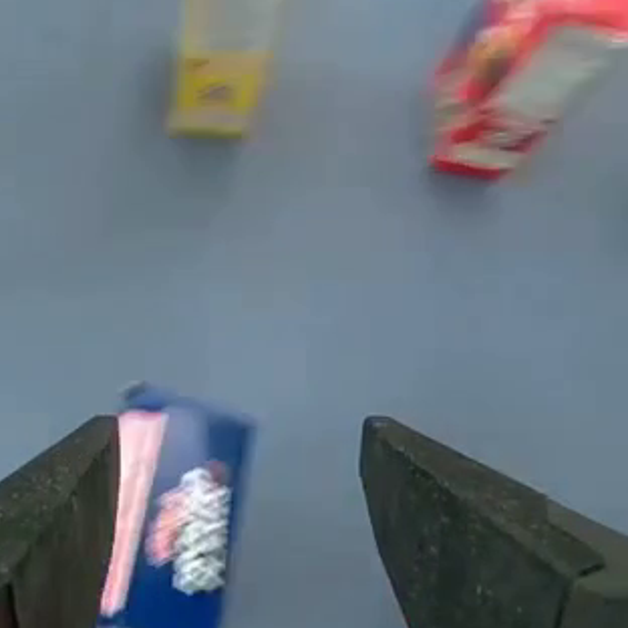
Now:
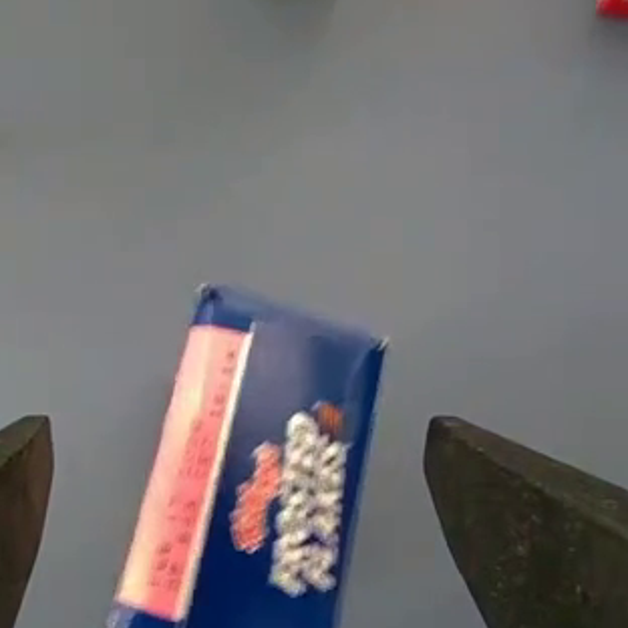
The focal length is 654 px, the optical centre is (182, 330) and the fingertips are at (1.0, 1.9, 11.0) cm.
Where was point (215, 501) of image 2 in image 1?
[140, 530]
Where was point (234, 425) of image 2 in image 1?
[154, 478]
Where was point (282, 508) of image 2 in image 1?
[182, 534]
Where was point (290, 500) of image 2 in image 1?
[188, 528]
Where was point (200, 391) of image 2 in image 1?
[130, 456]
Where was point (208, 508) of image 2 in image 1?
[134, 535]
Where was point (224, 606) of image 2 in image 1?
[146, 602]
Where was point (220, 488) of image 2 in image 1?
[143, 521]
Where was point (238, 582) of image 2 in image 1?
[153, 586]
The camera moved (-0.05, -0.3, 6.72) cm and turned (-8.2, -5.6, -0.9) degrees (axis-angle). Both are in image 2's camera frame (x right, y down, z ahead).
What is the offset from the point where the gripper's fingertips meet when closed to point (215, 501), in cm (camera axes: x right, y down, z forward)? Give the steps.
In image 1: (140, 530)
Lens distortion: small
With the camera's turn undone = (140, 530) rotated by (8.2, 5.6, 0.9) degrees = (202, 431)
Shift in y = 431 − 501 = -70 px
Pixels from centre = 431 − 330 = 101 px
Depth = (focal length × move down − pixels from centre × move ahead) ÷ shift = (654 × (-0.3) − 101 × 6.72) ÷ (-70) = (-196.2 − 678.72) ÷ (-70) = -874.92 ÷ (-70) = 12.5 cm
Right of the camera = (x − centre x) × depth ÷ focal length = (215 − 182) × 12.5 ÷ 654 = 0.6 cm
Down from the camera = (y − centre y) × depth ÷ focal length = (501 − 330) × 12.5 ÷ 654 = 3.3 cm
Offset = (right, down, depth) − fingertips = (0.6, 3.3, 12.5) − (1.0, 1.9, 11.0) = (-0.4, 1.4, 1.5) cm
Between the fingers? no
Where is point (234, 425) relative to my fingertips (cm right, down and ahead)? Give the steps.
In image 1: (154, 478)
Lens distortion: small
With the camera's turn undone = (154, 478) rotated by (8.2, 5.6, 0.9) degrees = (216, 382)
Shift in y = 382 − 425 = -43 px
Pixels from centre = 382 − 330 = 52 px
Depth = (focal length × move down − pixels from centre × move ahead) ÷ shift = (654 × (-0.3) − 52 × 6.72) ÷ (-43) = (-196.2 − 349.44) ÷ (-43) = -545.64 ÷ (-43) = 12.7 cm
Right of the camera = (x − centre x) × depth ÷ focal length = (234 − 182) × 12.7 ÷ 654 = 1.0 cm
Down from the camera = (y − centre y) × depth ÷ focal length = (425 − 330) × 12.7 ÷ 654 = 1.8 cm
Offset = (right, down, depth) − fingertips = (1.0, 1.8, 12.7) − (1.0, 1.9, 11.0) = (0.0, -0.1, 1.7) cm
Between the fingers? no
